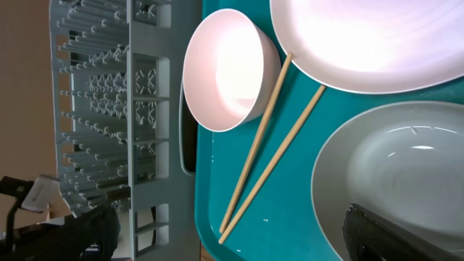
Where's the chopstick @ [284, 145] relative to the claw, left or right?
Right
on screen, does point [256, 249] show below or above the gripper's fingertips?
Below
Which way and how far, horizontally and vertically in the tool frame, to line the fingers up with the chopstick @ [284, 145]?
54 mm right, 41 mm down
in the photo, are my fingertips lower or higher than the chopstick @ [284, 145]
Lower
